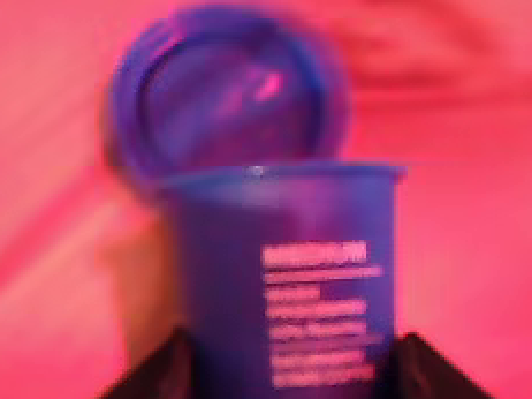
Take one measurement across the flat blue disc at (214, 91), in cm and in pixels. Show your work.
Physical span: about 4.0 cm
Edges: (106, 113), (341, 66)
Span in the image = sqrt((341 - 106)^2 + (113 - 66)^2) = 240 px
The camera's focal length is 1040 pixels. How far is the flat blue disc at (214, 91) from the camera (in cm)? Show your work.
Distance from the camera = focal length * physical span / span in the image = 1040 * 4.0 / 240 = 17.3 cm
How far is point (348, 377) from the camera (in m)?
0.116
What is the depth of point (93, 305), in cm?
15.5
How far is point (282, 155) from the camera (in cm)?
16.6
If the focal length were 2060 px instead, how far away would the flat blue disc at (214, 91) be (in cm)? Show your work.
Distance from the camera = focal length * physical span / span in the image = 2060 * 4.0 / 240 = 34.3 cm
